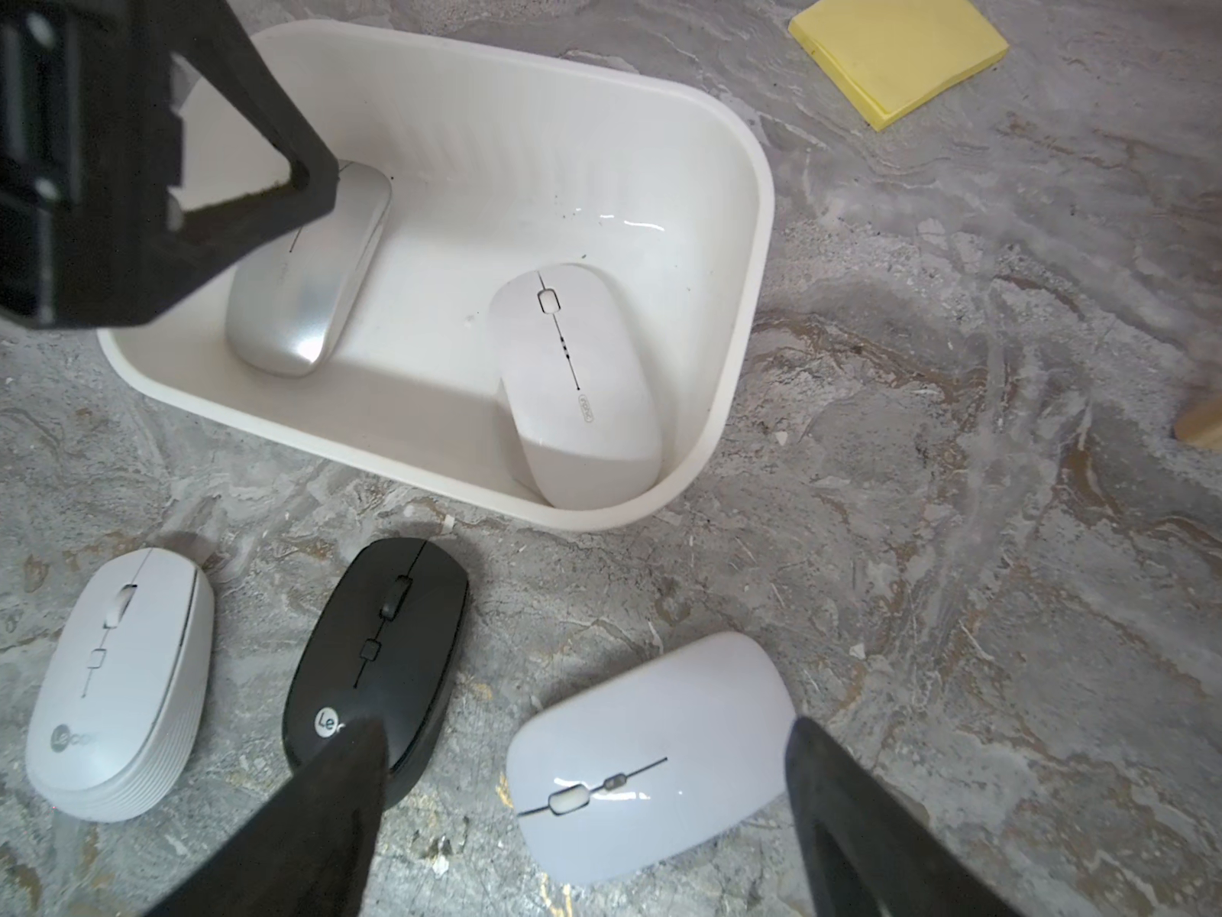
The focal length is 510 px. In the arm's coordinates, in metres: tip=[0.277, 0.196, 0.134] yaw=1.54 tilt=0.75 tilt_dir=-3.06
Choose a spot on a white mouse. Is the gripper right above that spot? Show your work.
White mouse: at (656, 746)
Where the gripper would land: (616, 677)
Error right in the picture ≈ 0.015 m
Error up in the picture ≈ -0.022 m
Picture right, in the arm's axes = (cos(yaw), sin(yaw)) = (cos(1.54), sin(1.54)) = (0.031, 1.000)
Picture up, in the arm's axes = (-sin(yaw), cos(yaw)) = (-1.000, 0.031)
Move = error right × picture right + error up × picture up = 0.015 × (0.031, 1.000) + (-0.022) × (-1.000, 0.031) = (0.022, 0.014) m
Goal = tip + move = (0.277, 0.196) + (0.022, 0.014) = (0.299, 0.210) m
Length of the move = √(0.022² + 0.014²) = 0.026 m
Lined up (within 0.02 m)? 0.026 ≥ 0.02, so no
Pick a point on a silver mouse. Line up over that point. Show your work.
Silver mouse: at (311, 286)
Where the gripper would land: (616, 677)
Error right in the picture ≈ -0.144 m
Error up in the picture ≈ 0.161 m
Picture right, in the arm's axes = (cos(yaw), sin(yaw)) = (cos(1.54), sin(1.54)) = (0.031, 1.000)
Picture up, in the arm's axes = (-sin(yaw), cos(yaw)) = (-1.000, 0.031)
Move = error right × picture right + error up × picture up = -0.144 × (0.031, 1.000) + 0.161 × (-1.000, 0.031) = (-0.165, -0.139) m
Goal = tip + move = (0.277, 0.196) + (-0.165, -0.139) = (0.112, 0.057) m
Length of the move = √((-0.165)² + (-0.139)²) = 0.216 m
Already lined up (within 0.02 m)? 0.216 ≥ 0.02, so no
